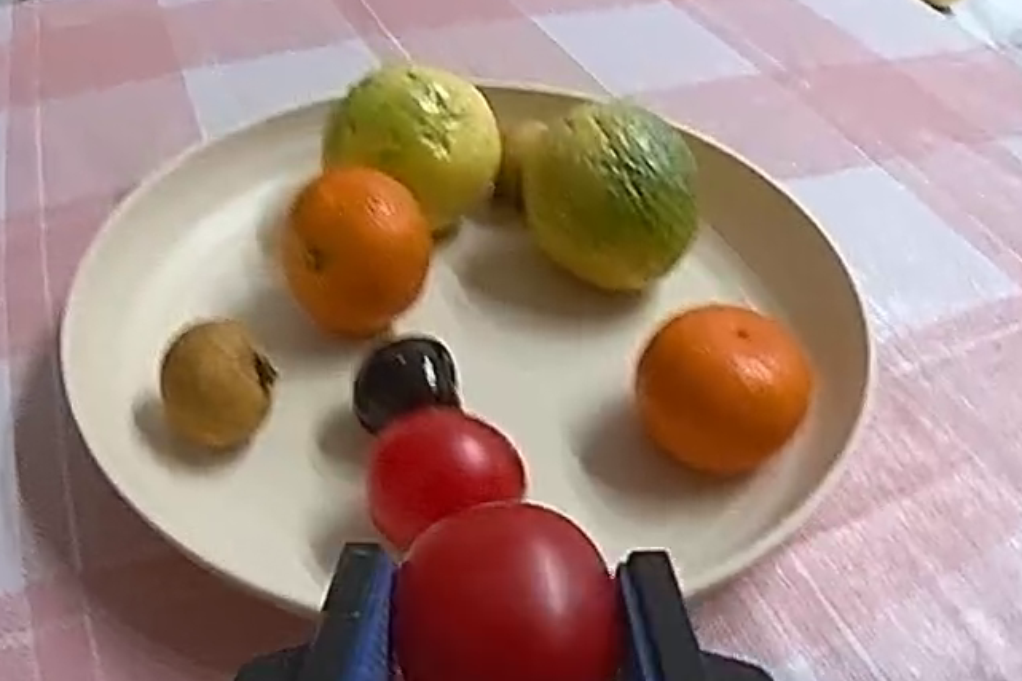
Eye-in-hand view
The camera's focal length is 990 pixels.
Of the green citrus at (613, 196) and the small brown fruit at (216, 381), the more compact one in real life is the small brown fruit.
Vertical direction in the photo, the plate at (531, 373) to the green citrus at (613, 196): up.
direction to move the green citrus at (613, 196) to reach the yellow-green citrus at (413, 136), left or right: left
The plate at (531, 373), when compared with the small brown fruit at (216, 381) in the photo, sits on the right.
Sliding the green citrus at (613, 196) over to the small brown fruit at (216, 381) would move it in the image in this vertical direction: down.
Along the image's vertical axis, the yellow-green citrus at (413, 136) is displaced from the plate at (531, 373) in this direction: up.
